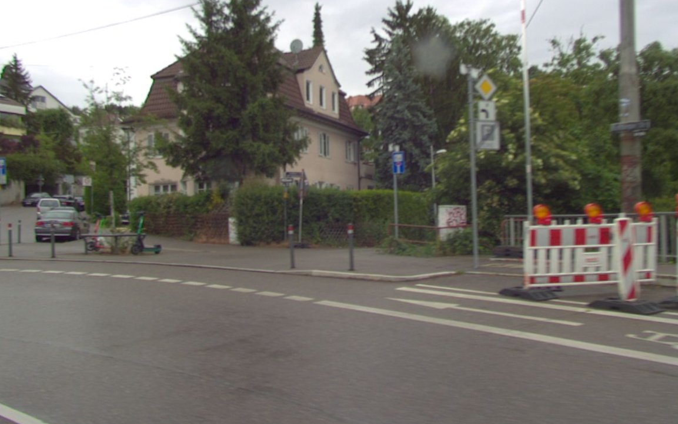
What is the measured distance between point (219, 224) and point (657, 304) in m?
19.2

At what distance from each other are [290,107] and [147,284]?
22.3 metres

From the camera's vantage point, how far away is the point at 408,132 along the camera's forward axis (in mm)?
37985

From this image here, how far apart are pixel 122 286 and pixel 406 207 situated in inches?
788

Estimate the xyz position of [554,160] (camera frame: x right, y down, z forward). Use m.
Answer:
(6.09, -1.43, 16.66)

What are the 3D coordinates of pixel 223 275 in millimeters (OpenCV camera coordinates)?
(-2393, 1262, 12044)

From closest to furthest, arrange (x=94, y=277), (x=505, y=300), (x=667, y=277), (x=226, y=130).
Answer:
(x=505, y=300)
(x=667, y=277)
(x=94, y=277)
(x=226, y=130)

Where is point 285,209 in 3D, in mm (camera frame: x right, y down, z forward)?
(-2143, -88, 23228)

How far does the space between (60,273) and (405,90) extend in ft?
95.9

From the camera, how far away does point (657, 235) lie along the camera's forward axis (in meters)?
8.92

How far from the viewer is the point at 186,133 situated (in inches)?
1088

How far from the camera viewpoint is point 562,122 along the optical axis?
19.4 meters

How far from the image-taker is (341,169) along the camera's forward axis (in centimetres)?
4018

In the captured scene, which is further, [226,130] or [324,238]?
[226,130]

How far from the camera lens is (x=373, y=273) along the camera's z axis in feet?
37.4

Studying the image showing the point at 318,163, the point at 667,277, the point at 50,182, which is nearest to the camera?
the point at 667,277

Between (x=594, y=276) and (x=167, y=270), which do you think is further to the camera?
(x=167, y=270)

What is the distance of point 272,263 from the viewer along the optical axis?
14.1 metres

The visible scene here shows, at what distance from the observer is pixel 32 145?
68587 mm

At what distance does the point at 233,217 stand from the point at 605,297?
56.2 feet

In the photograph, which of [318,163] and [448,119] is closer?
[318,163]

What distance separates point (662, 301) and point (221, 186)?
24637 mm

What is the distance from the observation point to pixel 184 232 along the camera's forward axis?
2596 centimetres
